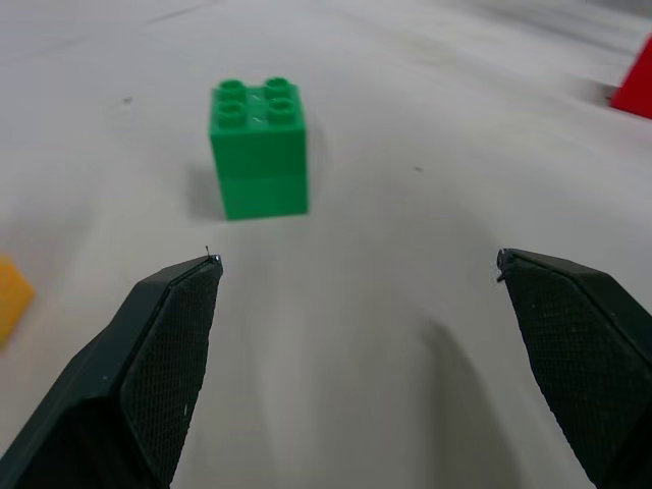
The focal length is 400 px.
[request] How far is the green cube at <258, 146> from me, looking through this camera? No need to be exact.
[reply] Somewhere near 127 millimetres.
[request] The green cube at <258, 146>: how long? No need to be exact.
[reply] I'd say 46 millimetres.
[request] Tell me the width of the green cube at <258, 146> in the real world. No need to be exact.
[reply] I'd estimate 30 millimetres.
